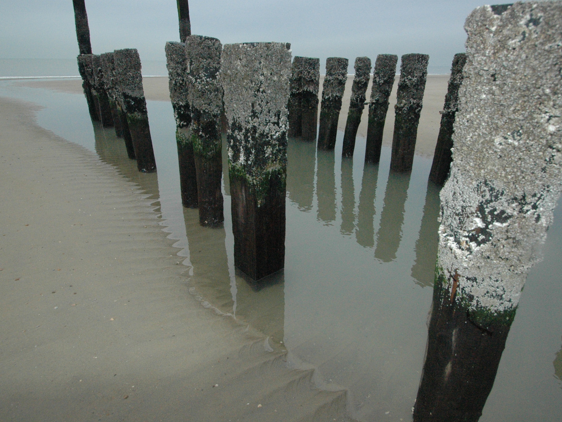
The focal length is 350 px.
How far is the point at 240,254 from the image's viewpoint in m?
3.83

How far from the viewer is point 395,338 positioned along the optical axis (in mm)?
3179

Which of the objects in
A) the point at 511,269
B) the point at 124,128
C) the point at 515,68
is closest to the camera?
the point at 515,68

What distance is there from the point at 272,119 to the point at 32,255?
3.12 metres

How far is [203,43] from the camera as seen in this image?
13.8ft

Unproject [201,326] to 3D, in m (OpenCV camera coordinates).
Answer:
(-0.71, 1.03, 3.19)

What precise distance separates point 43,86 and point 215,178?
30.7m

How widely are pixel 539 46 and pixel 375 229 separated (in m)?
4.20

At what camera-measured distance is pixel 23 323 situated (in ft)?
10.2

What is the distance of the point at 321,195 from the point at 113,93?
532 centimetres

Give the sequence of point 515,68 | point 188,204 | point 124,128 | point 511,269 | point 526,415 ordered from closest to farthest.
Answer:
point 515,68
point 511,269
point 526,415
point 188,204
point 124,128

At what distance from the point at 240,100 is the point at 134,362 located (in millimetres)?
2364

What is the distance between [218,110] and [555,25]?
390 cm

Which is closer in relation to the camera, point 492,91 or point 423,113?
point 492,91

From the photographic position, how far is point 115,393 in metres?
2.51

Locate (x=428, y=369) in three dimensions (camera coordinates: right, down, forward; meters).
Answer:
(0.88, 0.94, 2.06)

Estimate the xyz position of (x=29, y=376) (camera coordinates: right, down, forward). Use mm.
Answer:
(-1801, 1187, 2612)

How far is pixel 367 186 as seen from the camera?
7135 mm

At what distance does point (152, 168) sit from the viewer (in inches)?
284

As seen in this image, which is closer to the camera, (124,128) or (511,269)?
(511,269)

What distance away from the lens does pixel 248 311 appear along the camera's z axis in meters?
3.48

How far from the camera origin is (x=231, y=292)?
148 inches

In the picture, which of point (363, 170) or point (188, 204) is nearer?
point (188, 204)
